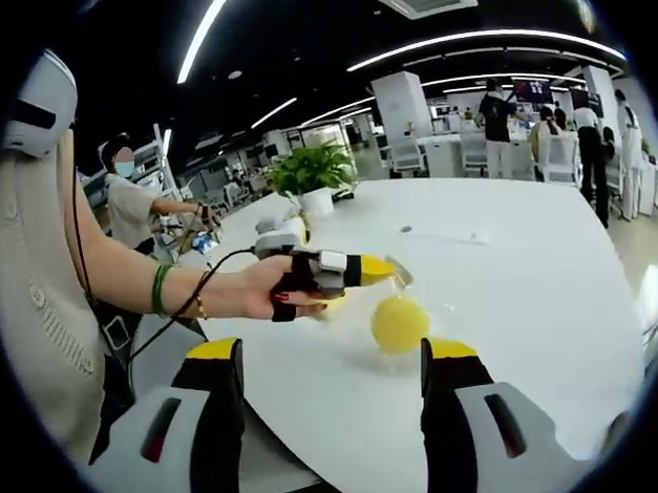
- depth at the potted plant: 0.9 metres
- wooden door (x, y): no wooden door visible
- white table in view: true
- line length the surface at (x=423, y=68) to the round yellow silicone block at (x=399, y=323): 6.6 metres
